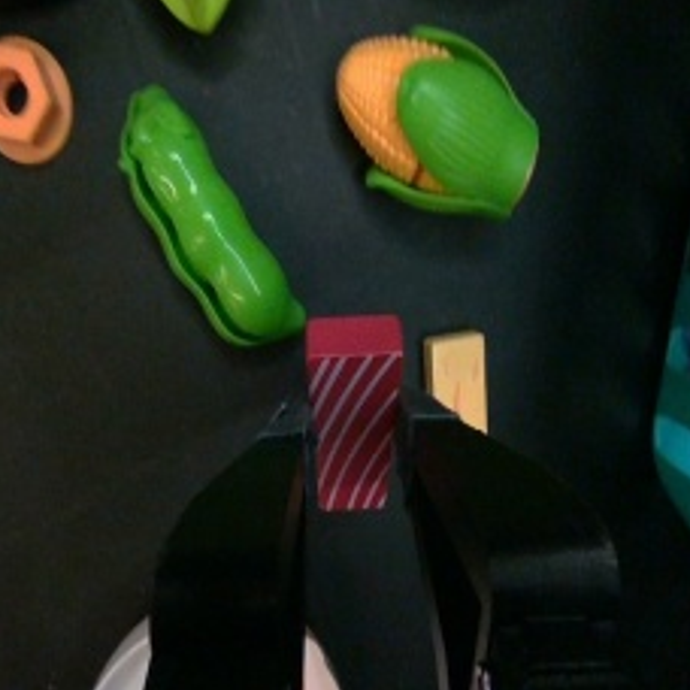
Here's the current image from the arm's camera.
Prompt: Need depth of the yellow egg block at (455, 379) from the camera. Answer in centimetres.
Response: 20.8 cm

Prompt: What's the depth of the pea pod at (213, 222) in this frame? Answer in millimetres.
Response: 167 mm

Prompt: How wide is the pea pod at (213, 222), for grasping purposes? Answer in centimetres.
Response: 3.1 cm

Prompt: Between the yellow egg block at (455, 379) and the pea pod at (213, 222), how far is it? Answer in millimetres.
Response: 113 mm

